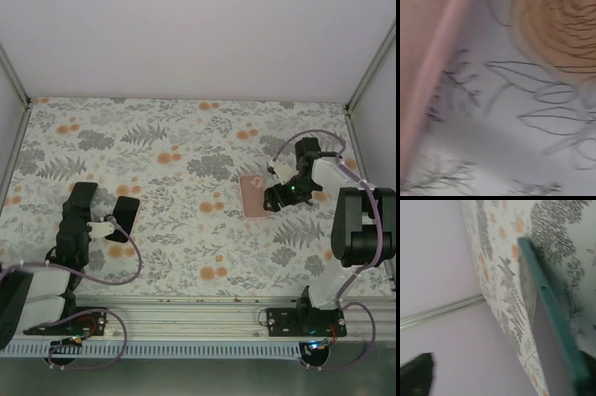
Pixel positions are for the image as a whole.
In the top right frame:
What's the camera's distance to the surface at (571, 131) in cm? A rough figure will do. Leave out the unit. 12
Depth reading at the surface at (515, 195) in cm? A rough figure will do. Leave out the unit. 13
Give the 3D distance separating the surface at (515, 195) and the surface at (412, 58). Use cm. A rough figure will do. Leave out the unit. 5
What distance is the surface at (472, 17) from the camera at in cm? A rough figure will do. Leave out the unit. 11
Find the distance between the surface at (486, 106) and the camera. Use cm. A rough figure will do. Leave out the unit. 12
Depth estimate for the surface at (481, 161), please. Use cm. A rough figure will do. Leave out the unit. 12
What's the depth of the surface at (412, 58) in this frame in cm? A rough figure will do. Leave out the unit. 12
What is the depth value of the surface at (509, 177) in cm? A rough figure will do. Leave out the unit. 13
